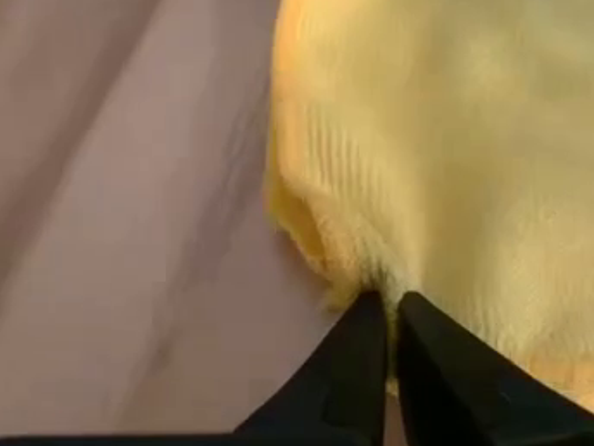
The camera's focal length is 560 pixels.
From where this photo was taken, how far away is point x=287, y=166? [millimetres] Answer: 133 millimetres from the camera.
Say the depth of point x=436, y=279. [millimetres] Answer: Its depth is about 125 millimetres.
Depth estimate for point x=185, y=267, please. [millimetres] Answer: I'd estimate 135 millimetres.
